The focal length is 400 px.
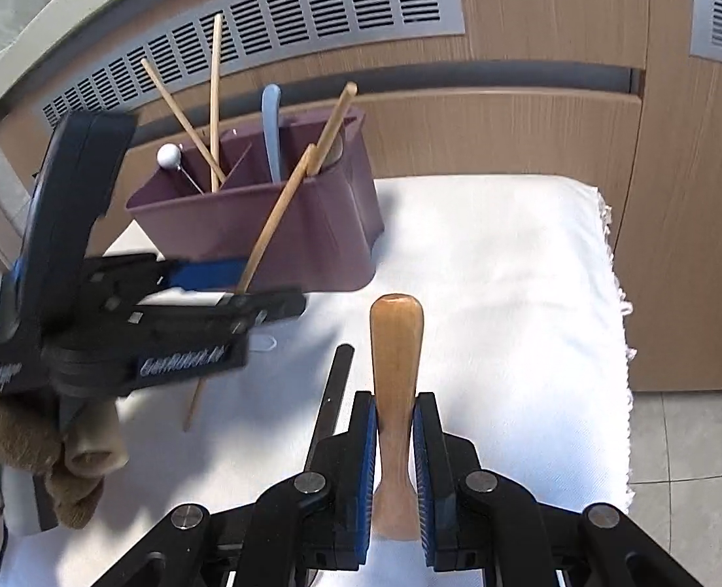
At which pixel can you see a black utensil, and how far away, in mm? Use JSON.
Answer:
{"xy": [333, 391], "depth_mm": 250}

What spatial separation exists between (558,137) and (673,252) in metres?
0.201

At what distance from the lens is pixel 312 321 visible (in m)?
0.293

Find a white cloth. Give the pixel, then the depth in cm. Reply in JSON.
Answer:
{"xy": [494, 273], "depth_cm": 27.3}

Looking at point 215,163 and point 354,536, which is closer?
point 354,536

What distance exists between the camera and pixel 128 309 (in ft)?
0.493

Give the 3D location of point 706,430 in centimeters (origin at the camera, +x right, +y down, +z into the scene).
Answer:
(67.7, 27.2, 54.4)

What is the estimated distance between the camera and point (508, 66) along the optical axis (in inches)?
11.05

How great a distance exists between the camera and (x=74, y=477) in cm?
15.5

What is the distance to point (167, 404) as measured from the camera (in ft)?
0.901

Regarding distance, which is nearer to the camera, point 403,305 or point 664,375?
point 403,305

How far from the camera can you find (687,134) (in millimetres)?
254

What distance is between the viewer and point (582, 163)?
0.318 m

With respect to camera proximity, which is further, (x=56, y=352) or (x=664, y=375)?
(x=664, y=375)

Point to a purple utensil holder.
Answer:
(257, 218)

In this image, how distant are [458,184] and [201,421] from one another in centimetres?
29.1

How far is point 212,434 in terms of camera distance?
249 millimetres

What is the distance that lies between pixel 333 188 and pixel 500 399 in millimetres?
156

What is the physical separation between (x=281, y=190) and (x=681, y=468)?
2.641ft

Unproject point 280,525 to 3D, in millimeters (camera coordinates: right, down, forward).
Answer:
(-16, 44, 66)

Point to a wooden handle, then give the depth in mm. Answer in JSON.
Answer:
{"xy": [395, 351], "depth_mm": 102}
